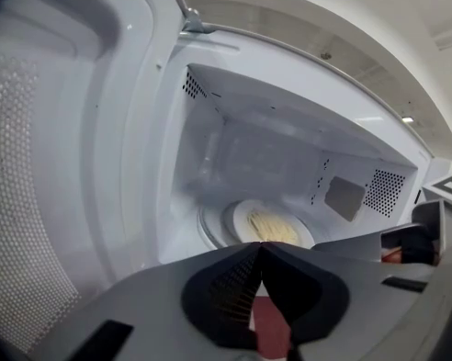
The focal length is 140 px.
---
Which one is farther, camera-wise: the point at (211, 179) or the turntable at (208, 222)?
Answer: point at (211, 179)
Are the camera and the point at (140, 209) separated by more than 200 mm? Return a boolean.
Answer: false
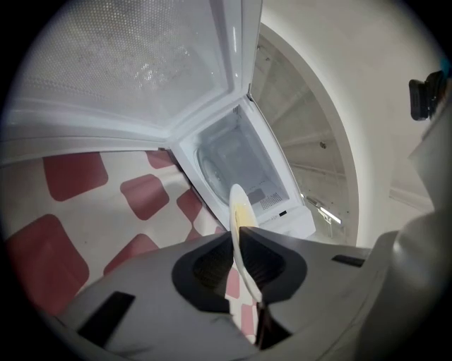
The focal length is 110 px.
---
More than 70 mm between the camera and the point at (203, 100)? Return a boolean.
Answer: true
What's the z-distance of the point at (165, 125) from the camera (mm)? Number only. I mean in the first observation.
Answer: 94
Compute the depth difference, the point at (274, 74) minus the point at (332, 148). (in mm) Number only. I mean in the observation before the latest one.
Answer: -165
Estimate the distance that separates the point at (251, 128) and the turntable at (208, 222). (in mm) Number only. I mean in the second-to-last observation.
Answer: 231
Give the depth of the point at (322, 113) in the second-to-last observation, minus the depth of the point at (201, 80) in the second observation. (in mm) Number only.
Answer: -22
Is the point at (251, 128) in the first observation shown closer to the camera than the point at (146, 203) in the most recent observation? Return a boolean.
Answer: false
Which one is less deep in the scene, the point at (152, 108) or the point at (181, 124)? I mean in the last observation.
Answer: point at (152, 108)
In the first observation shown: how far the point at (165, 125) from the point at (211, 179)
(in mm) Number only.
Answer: 234
